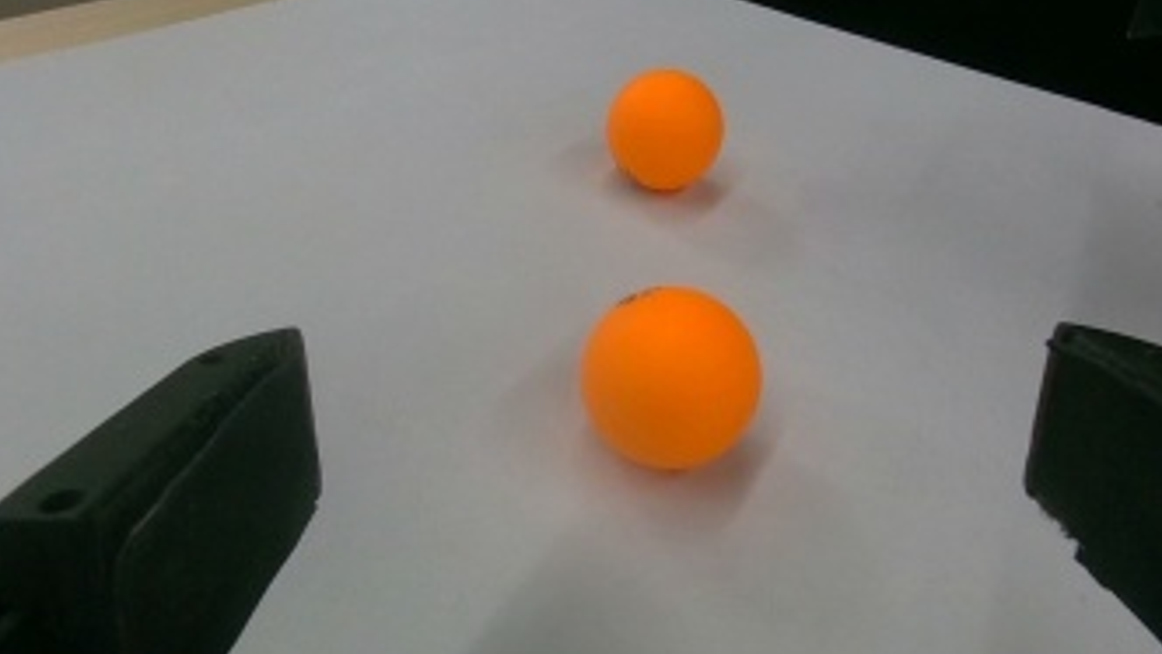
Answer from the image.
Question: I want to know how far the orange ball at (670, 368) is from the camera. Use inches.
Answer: 6.0 in.

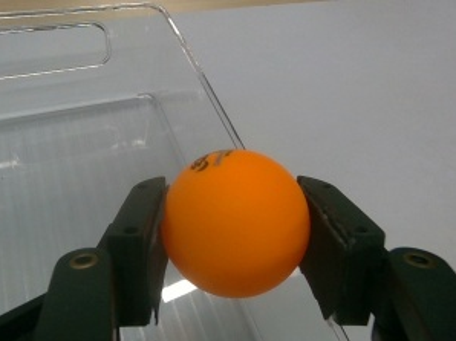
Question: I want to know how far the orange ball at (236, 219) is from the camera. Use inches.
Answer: 2.8 in.

